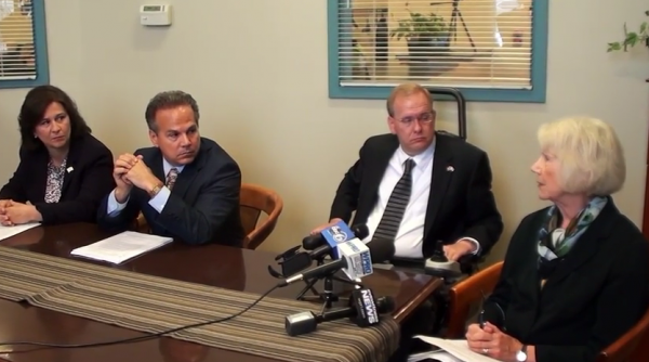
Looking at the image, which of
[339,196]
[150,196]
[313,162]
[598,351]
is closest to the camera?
[598,351]

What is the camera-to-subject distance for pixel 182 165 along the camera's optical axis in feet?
8.42

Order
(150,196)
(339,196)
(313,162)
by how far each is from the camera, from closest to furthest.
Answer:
1. (150,196)
2. (339,196)
3. (313,162)

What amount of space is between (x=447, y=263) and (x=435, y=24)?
4.28ft

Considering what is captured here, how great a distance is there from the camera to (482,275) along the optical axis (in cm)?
207

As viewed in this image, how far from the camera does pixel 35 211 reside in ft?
8.52

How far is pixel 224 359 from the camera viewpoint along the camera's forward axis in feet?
4.93

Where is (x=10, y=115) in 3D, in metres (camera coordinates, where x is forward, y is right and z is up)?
(3.70, -1.59, 0.33)

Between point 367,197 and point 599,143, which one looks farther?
point 367,197

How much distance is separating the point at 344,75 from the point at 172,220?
4.11 ft

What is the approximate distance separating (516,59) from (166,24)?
1731mm

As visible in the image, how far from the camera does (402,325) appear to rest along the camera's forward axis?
1.88 meters

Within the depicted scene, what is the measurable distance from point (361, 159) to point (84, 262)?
1.16 m

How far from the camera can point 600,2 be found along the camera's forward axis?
2727 millimetres

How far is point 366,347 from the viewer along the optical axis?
154 cm

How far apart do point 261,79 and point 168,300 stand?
1.84m

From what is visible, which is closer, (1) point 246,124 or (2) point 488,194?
(2) point 488,194

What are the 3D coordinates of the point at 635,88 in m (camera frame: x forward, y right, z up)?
(2.71, 1.15, 0.34)

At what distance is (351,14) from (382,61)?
25 centimetres

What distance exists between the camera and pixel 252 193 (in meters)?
3.03

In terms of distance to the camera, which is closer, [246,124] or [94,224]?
[94,224]

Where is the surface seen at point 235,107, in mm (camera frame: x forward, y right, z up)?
(3566, -435, 356)

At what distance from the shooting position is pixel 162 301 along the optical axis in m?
1.80
